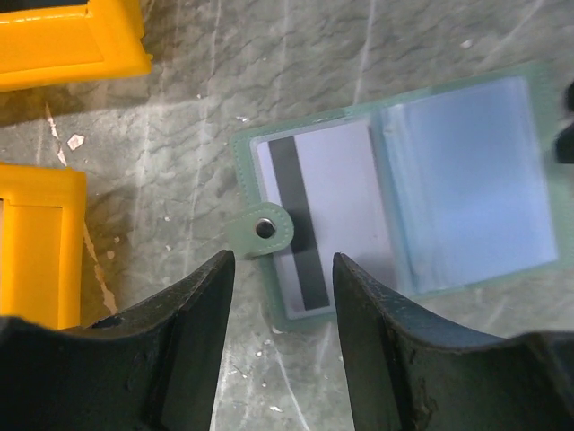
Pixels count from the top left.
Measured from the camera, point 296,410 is 19.1 cm away.
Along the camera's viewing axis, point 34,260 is 14.3 cm out.
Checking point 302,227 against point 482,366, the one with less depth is point 482,366.
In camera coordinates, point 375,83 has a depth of 17.4 cm.
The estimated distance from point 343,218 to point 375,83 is 6.9 cm.
